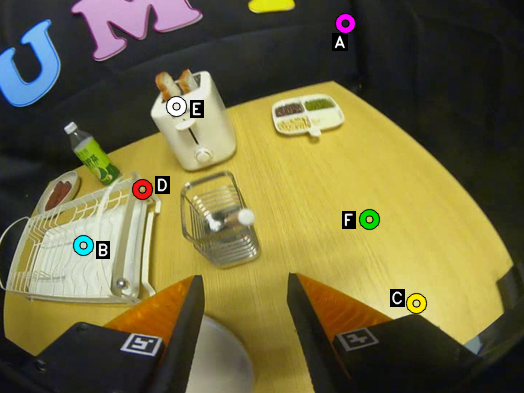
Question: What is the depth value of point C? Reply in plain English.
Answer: Roughly 20 centimetres.

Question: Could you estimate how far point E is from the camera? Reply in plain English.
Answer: Approximately 36 centimetres.

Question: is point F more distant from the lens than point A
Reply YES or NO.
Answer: NO

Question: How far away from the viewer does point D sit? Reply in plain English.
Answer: It's about 37 centimetres away.

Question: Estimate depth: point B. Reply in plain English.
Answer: The depth is 38 centimetres.

